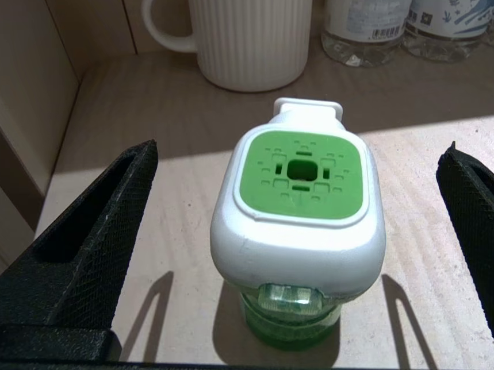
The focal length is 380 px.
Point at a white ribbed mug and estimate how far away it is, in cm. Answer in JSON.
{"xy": [250, 20], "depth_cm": 25.2}
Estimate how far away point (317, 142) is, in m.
0.119
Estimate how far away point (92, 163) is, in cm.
23.9
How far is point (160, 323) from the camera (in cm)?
16.3
